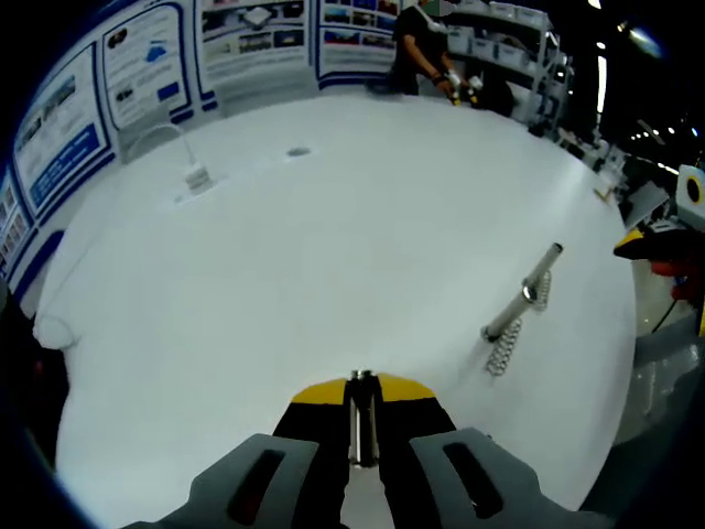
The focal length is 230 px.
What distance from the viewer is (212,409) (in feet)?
0.377

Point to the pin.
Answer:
[361,420]

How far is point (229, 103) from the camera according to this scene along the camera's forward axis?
61.3 cm

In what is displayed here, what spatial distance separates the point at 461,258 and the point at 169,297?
0.282m

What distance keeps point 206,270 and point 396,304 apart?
17.4 centimetres

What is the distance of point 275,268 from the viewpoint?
19.4cm

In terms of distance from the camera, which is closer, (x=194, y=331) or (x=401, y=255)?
(x=194, y=331)

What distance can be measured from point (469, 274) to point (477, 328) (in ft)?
0.180

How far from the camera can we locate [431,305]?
176 millimetres

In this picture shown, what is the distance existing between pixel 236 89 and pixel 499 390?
40.93 inches

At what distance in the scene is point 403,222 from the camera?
23.9cm

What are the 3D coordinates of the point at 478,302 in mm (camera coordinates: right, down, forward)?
(104, 28, 178)

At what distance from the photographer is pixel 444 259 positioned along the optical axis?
0.680 ft

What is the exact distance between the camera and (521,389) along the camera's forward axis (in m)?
0.127

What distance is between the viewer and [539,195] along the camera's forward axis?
32.8 centimetres

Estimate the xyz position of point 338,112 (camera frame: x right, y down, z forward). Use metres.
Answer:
(-0.050, -0.454, 0.567)

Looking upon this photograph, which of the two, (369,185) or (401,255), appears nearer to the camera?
(401,255)

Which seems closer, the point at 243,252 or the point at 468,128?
the point at 243,252
